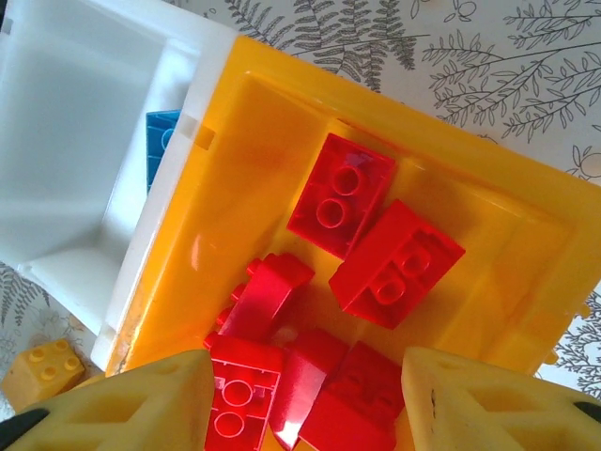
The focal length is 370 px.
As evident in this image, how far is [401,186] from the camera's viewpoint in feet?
0.551

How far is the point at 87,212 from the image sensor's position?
0.230 m

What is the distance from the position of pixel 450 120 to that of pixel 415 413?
0.422 ft

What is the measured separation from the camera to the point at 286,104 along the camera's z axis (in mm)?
137

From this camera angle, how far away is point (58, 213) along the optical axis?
21.6cm

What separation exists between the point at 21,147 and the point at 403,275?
0.640 ft

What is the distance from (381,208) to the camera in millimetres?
158

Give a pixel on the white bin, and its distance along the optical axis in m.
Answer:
(84, 113), 0.198 m

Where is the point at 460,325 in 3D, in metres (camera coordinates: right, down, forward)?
(0.070, 0.045, 0.163)

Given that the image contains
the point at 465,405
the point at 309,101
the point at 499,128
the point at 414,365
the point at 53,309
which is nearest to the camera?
the point at 465,405

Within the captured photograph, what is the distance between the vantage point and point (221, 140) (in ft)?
0.399

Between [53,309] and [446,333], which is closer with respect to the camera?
[446,333]

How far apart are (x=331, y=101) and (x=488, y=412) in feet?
0.274

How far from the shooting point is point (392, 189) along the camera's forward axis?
167 millimetres

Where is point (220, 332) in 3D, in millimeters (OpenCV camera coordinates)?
(-40, 51, 174)

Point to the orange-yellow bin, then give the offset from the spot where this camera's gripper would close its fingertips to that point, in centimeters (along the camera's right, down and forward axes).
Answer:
[235,141], offset (-2.5, -6.5, 3.4)

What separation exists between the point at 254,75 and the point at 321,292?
0.112 meters

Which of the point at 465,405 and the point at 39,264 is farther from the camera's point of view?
the point at 39,264

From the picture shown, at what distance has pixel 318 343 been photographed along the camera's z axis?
171 millimetres
